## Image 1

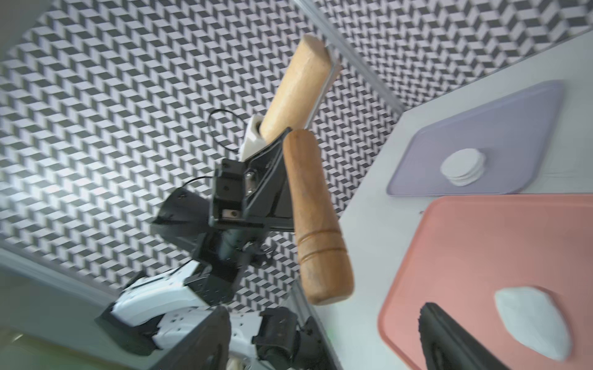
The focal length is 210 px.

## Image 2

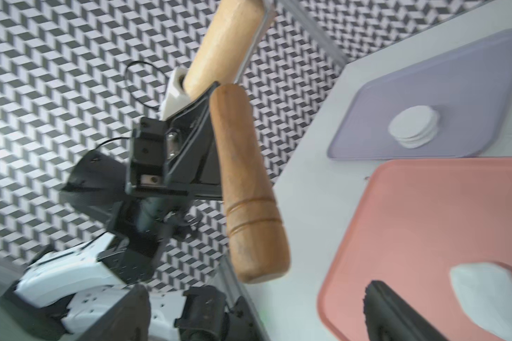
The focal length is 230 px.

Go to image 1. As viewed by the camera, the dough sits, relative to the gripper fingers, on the right.
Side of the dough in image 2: right.
